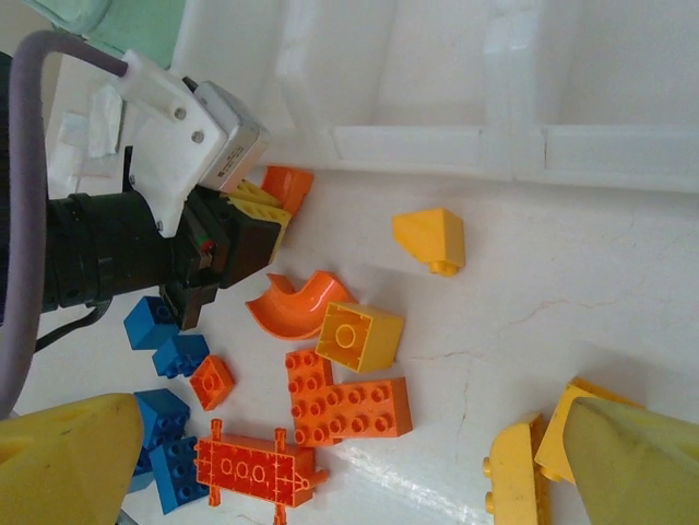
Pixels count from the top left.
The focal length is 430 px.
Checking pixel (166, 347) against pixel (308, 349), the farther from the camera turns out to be pixel (166, 347).
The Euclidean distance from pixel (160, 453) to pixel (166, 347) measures 8.2 cm.
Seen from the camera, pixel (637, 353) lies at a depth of 19.9 cm.
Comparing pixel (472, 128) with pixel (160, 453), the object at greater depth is pixel (160, 453).
